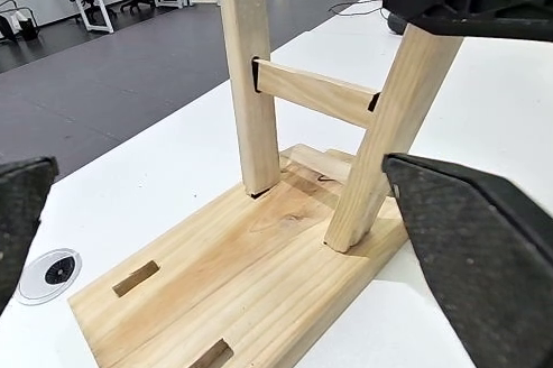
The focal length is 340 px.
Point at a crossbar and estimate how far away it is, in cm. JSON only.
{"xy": [319, 93], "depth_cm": 23.4}
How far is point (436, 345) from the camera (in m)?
0.224
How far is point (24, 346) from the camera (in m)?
0.273
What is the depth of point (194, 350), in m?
0.221
